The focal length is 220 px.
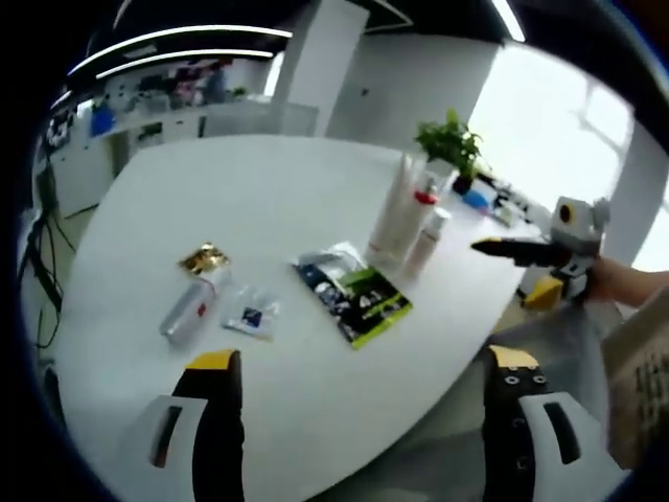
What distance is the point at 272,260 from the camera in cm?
30.9

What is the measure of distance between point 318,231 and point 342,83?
280.3cm

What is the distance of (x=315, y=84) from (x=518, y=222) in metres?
2.533

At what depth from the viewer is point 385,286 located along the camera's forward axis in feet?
1.078

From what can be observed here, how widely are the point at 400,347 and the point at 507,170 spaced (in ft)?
7.702

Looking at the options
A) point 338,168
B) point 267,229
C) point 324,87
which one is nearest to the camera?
point 267,229

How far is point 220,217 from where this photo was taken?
347 mm

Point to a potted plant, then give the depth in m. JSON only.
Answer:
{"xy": [451, 144], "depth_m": 0.873}

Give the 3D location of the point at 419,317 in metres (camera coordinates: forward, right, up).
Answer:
(0.305, 0.093, -0.087)

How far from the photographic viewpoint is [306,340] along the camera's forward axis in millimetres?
232

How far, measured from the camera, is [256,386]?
0.567ft

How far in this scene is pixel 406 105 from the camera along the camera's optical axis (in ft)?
7.436

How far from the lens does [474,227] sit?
687mm

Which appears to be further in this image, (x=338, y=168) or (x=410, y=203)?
(x=338, y=168)

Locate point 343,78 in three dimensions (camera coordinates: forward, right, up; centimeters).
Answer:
(213.6, -15.6, 225.3)

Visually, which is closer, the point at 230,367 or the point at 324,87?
the point at 230,367

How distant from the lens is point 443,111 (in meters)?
2.012

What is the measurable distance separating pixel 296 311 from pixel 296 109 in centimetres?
197.2
